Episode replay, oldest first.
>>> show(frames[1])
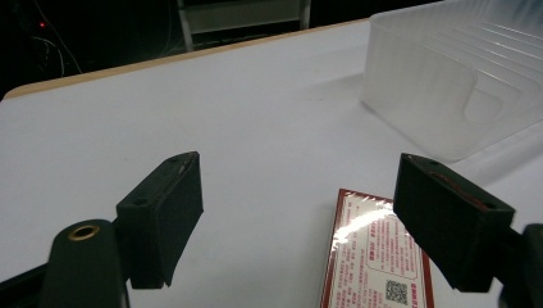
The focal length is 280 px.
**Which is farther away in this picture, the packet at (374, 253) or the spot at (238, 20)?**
The spot at (238, 20).

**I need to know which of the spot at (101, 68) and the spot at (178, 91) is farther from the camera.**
The spot at (101, 68).

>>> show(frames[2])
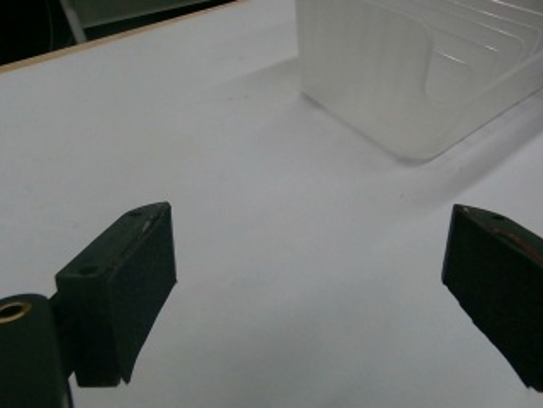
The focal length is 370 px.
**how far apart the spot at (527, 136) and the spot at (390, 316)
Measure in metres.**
Approximately 0.189 metres.

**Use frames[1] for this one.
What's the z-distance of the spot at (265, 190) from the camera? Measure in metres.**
Approximately 0.235 metres.

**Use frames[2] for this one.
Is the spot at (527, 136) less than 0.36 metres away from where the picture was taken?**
Yes.

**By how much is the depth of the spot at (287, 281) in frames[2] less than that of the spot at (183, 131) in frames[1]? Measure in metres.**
0.101 metres.

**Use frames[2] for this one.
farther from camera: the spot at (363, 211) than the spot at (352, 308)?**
Yes.

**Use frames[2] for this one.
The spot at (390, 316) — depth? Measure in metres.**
Approximately 0.177 metres.

